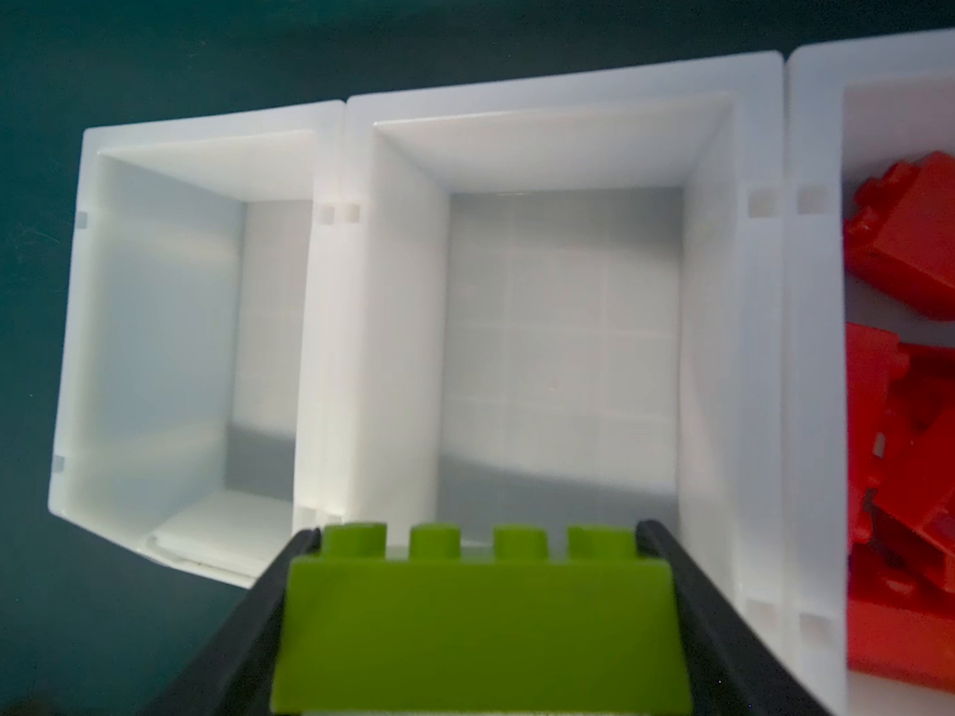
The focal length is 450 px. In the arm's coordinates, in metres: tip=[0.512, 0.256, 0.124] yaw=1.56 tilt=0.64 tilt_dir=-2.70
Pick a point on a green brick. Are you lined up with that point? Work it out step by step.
Green brick: pixel (513, 631)
Spot straight below the gripper: (479, 569)
Gap right in the image ≈ 0.012 m
Gap up in the image ≈ 0.000 m
Image right, in the arm's axes = (cos(yaw), sin(yaw)) = (cos(1.56), sin(1.56)) = (0.011, 1.000)
Image up, in the arm's axes = (-sin(yaw), cos(yaw)) = (-1.000, 0.011)
Move = gap right × image right + gap up × image up = 0.012 × (0.011, 1.000) + 0.000 × (-1.000, 0.011) = (0.000, 0.012) m
New position = tip + move = (0.512, 0.256) + (0.000, 0.012) = (0.512, 0.268) m
Length of the move = √(0.000² + 0.012²) = 0.012 m
Lined up (within 0.02 m)? 0.012 < 0.02, so yes
